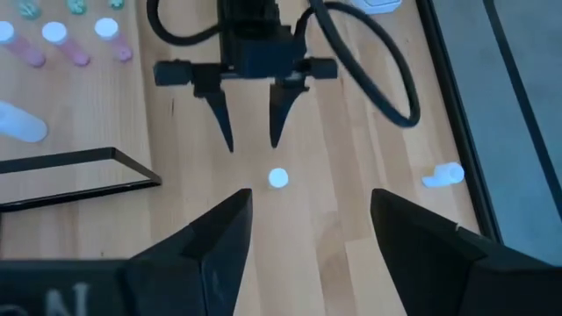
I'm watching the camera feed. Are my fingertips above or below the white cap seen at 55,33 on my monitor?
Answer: The fingertips appear below the white cap seen at 55,33 in the frame.
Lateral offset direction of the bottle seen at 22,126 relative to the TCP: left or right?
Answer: Left for the bottle seen at 22,126.
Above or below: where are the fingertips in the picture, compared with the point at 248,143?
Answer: In the picture, the fingertips are below the point at 248,143.
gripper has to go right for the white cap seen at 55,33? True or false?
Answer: False
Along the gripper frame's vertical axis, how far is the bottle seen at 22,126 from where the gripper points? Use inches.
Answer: The TCP, moving up or down in the gripper's own frame to center on the bottle seen at 22,126, needs to go 1.1 in down.
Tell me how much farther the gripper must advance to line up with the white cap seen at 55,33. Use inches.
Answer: 10.6 in more.
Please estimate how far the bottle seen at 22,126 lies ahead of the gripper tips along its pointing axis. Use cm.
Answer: About 22.5 cm, forward only.
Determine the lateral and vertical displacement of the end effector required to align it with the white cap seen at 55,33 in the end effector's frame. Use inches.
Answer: The gripper should go 11.0 in to the left and 3.0 in up.
